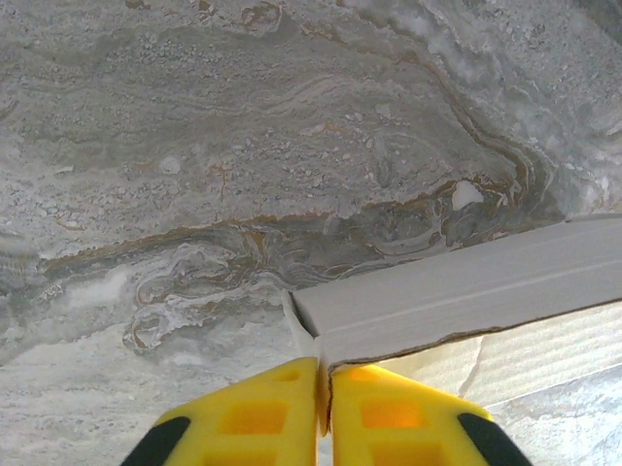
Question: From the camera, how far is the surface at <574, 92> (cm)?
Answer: 24.4

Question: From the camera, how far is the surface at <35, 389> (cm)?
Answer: 21.8

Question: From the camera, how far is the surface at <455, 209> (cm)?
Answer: 24.4

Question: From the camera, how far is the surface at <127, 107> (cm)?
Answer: 20.0

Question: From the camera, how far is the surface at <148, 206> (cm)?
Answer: 21.1

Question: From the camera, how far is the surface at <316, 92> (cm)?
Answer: 21.6

